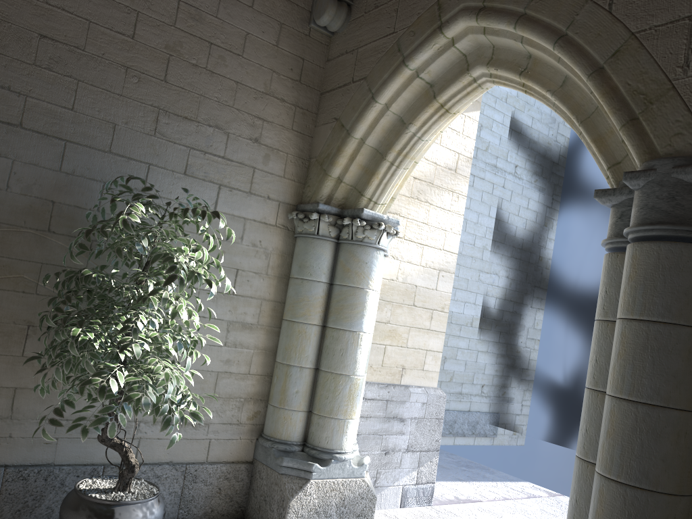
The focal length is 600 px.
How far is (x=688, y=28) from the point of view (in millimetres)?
1778

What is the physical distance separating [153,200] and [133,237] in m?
0.61

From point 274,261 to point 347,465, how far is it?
3.78 ft

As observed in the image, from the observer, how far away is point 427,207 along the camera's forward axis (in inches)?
155

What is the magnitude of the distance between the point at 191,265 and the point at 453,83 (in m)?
1.46

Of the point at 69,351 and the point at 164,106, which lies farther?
the point at 164,106

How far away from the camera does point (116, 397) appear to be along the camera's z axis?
7.20ft

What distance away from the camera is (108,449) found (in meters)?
2.79

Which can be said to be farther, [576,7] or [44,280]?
[44,280]

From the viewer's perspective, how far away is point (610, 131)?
209 centimetres

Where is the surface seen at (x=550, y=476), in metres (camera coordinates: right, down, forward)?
(2.92, 2.70, 8.55)

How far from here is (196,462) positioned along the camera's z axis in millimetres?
3056

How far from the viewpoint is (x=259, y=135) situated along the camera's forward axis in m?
3.16

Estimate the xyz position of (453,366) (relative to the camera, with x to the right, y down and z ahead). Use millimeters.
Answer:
(1253, 926, 7001)

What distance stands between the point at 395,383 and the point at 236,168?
5.57 feet

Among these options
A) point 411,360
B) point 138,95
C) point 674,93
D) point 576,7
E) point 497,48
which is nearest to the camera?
point 674,93

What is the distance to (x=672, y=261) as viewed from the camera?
1685mm

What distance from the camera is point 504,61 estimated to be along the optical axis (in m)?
2.55

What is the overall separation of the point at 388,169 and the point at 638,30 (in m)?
1.41

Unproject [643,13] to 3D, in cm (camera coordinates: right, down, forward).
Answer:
(94, -87, 190)

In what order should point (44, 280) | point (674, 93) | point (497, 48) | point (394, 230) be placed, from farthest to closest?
point (394, 230), point (497, 48), point (44, 280), point (674, 93)

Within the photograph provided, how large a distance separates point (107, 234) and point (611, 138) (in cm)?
185

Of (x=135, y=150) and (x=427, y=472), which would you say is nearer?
(x=135, y=150)
